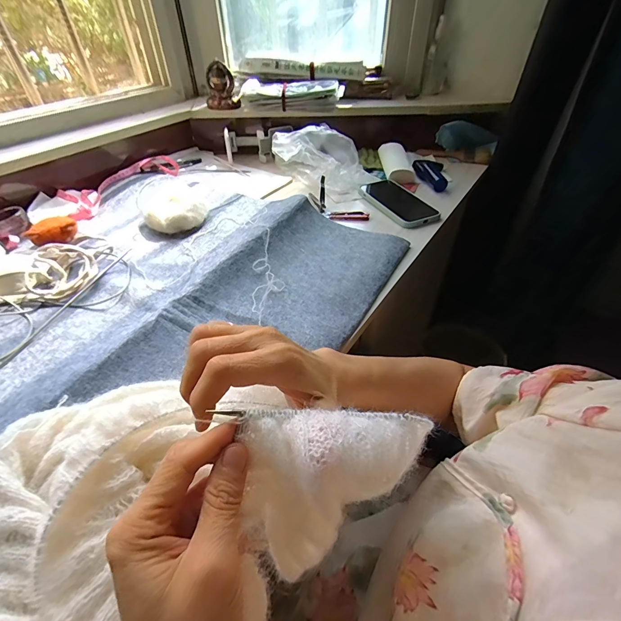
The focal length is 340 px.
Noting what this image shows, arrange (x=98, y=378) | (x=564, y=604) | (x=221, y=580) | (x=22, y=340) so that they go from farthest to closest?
(x=22, y=340)
(x=98, y=378)
(x=564, y=604)
(x=221, y=580)

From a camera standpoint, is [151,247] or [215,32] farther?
[215,32]

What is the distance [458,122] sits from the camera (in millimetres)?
789

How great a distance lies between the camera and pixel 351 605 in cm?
31.4

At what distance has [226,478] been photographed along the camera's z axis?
0.566 feet

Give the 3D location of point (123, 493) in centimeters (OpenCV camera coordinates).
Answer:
(-12.7, 12.4, 23.2)

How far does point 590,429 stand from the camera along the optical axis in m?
0.231

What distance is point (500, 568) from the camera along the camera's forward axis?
0.216 meters

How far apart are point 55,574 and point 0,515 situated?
0.178 ft

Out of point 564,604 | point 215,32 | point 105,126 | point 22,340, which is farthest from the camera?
point 215,32

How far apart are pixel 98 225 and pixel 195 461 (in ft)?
1.915

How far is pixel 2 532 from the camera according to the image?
0.706ft

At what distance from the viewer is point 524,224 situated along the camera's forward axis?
3.081ft

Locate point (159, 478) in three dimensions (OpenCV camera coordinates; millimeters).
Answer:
(-73, 81, 165)

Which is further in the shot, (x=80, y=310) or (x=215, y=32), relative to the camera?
(x=215, y=32)

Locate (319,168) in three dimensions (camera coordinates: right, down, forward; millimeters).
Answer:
(19, -292, 708)

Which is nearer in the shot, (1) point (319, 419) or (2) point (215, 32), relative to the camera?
(1) point (319, 419)

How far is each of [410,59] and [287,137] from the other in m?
0.393

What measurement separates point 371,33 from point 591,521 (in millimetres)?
982

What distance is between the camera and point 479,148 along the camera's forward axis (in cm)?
80.0

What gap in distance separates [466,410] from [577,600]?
17.2 cm

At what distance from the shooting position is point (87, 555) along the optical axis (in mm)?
212

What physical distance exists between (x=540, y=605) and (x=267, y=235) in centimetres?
46.2
